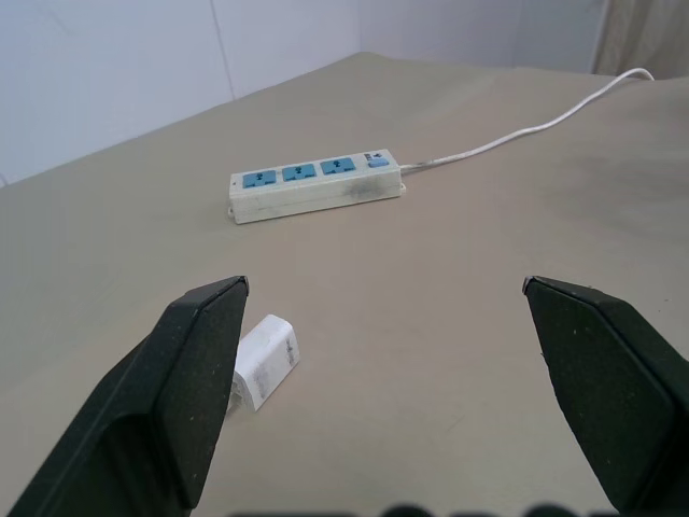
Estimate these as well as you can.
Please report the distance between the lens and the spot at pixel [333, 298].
Roughly 33.1cm.
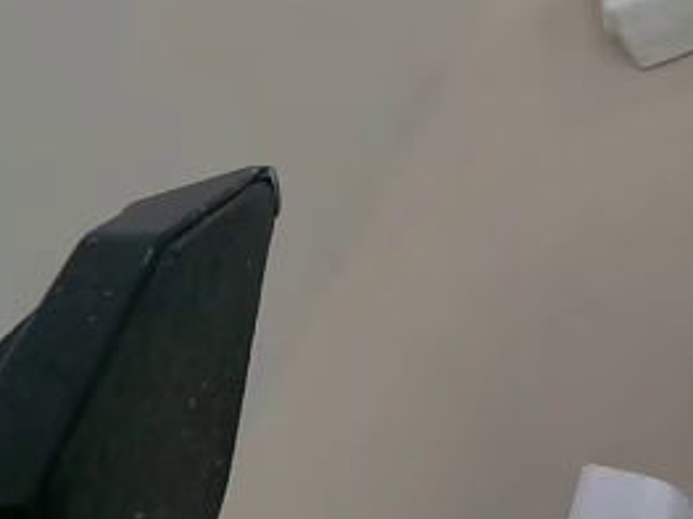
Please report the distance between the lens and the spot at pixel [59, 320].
Roughly 7.4cm.
